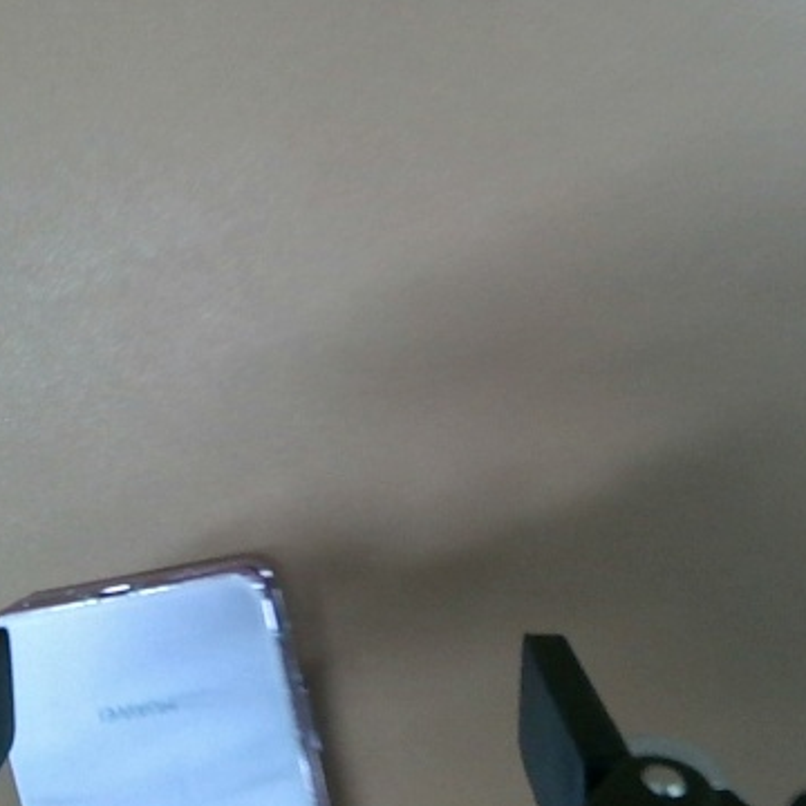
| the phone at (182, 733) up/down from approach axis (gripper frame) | 1.6 inches down |
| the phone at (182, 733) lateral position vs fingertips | 1.0 inches left |
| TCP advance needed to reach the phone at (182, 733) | 1.6 inches |
